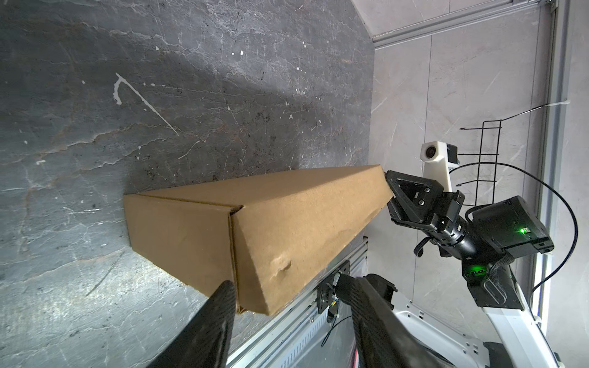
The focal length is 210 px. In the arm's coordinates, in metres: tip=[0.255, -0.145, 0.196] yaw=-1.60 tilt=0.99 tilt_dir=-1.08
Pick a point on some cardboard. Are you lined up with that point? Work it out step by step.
Cardboard: pixel (258, 231)
Going straight down, the gripper lands at: (265, 281)
Gap right in the picture ≈ 0.001 m
Gap up in the picture ≈ 0.022 m
Picture right, in the arm's axes = (cos(yaw), sin(yaw)) = (cos(-1.60), sin(-1.60)) = (-0.029, -1.000)
Picture up, in the arm's axes = (-sin(yaw), cos(yaw)) = (1.000, -0.029)
Move = gap right × picture right + gap up × picture up = 0.001 × (-0.029, -1.000) + 0.022 × (1.000, -0.029) = (0.022, -0.002) m
Target = tip + move = (0.255, -0.145) + (0.022, -0.002) = (0.277, -0.147) m
Length of the move = √(0.022² + (-0.002)²) = 0.022 m
Lined up (within 0.02 m)? 0.022 ≥ 0.02, so no
